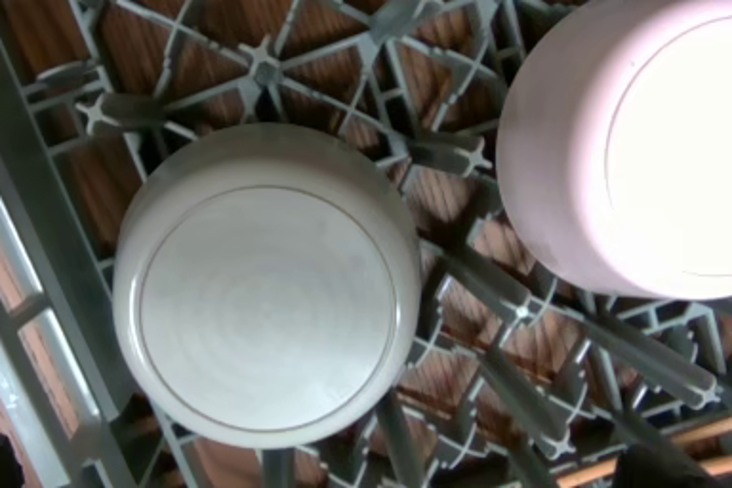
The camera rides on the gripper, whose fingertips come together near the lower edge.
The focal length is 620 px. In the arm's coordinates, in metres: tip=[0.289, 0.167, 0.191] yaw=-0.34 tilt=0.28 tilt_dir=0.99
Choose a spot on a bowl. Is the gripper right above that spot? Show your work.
Bowl: pixel (264, 294)
Spot straight below the gripper: (294, 298)
Gap right in the picture: about -0.009 m
Gap up in the picture: about 0.001 m
Picture right, in the arm's axes = (cos(yaw), sin(yaw)) = (cos(-0.34), sin(-0.34)) = (0.943, -0.333)
Picture up, in the arm's axes = (-sin(yaw), cos(yaw)) = (0.333, 0.943)
Move = gap right * picture right + gap up * picture up = -0.009 * (0.943, -0.333) + 0.001 * (0.333, 0.943) = (-0.008, 0.004) m
Target = tip + move = (0.289, 0.167) + (-0.008, 0.004) = (0.281, 0.171) m
Distance to move = sqrt((-0.008)^2 + 0.004^2) = 0.009 m
Lined up (within 0.02 m)? 0.009 < 0.02, so yes
